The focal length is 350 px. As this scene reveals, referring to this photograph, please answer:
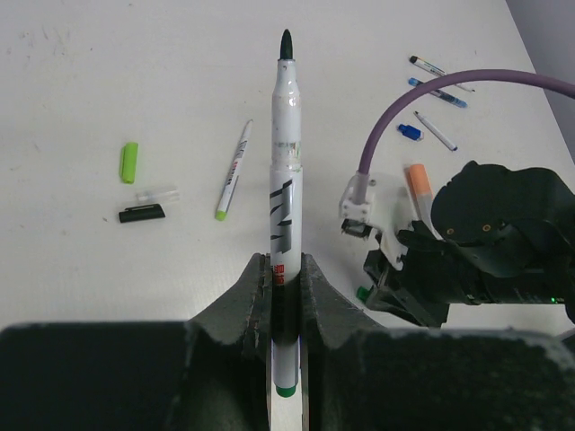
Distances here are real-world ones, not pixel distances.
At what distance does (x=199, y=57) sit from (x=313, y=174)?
195 mm

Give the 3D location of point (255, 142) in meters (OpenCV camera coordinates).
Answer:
(-0.038, -0.091, 0.416)

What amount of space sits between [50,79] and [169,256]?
21.2cm

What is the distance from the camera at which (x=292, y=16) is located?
49.2cm

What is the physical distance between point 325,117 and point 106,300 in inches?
13.16

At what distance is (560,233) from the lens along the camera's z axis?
195mm

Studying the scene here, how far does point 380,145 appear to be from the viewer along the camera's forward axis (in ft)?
1.606

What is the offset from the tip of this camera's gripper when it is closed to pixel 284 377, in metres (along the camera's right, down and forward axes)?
(-0.001, 0.040, -0.021)

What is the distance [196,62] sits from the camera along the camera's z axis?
414 millimetres

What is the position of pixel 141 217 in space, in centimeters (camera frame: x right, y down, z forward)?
(-14.1, -0.1, 33.8)

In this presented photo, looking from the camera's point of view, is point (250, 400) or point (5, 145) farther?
point (5, 145)

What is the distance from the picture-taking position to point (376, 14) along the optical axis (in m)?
0.563

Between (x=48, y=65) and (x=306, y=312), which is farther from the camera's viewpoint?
(x=48, y=65)

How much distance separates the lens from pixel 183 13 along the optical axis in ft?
1.397

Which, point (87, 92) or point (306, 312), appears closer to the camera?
point (306, 312)

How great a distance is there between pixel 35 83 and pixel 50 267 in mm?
182

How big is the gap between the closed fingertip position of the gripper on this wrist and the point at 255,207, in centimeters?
24.9

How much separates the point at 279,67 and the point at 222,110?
33.7cm

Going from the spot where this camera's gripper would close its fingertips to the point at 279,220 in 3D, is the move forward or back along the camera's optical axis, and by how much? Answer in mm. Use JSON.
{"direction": "back", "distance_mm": 40}

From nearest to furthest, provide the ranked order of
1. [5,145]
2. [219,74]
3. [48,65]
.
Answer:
[5,145]
[48,65]
[219,74]

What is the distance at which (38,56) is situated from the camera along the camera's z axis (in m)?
0.348

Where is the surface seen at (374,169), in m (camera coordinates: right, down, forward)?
(0.116, -0.067, 0.475)

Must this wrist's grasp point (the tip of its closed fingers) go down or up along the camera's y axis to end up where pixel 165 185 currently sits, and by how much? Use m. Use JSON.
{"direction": "up", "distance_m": 0.053}

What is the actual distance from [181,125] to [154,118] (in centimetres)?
2.8

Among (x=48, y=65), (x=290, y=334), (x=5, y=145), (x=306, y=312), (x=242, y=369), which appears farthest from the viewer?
(x=48, y=65)

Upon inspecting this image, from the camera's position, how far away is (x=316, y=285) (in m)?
0.104

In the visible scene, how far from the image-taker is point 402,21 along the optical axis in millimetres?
584
